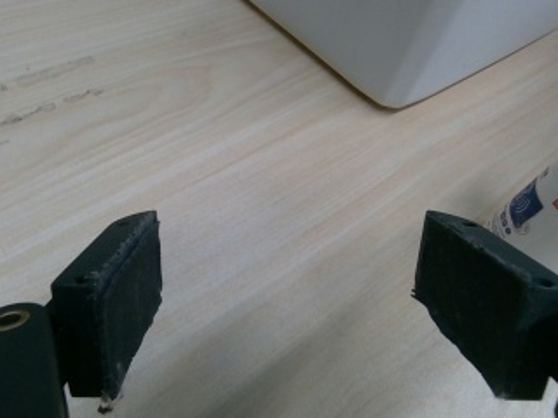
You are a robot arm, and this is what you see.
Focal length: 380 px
closer one? the surface at (86, 209) / the box at pixel (410, 44)
Answer: surface at (86, 209)
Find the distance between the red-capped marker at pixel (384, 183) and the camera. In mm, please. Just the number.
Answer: Red-capped marker not visible.
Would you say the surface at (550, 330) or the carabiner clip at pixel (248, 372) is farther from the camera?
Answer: No carabiner clip in this image.
